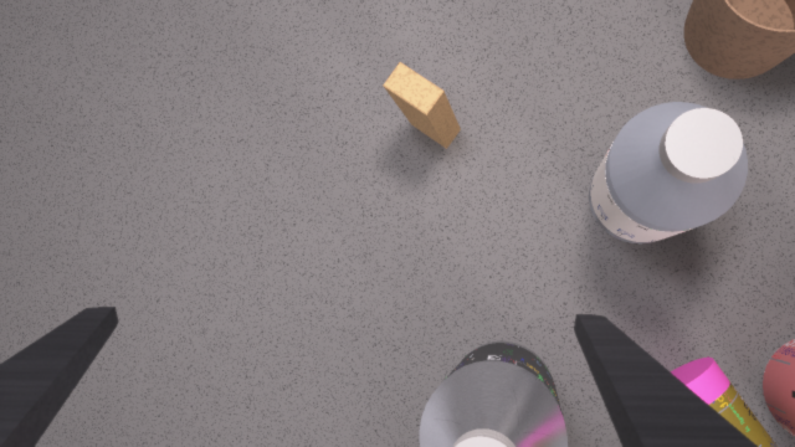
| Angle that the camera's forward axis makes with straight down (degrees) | 14° |
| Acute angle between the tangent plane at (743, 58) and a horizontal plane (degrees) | 88° |
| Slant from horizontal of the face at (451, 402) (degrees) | 60° |
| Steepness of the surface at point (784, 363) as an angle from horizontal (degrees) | 90° |
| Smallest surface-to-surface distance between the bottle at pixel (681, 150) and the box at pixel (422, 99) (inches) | 3.8 inches |
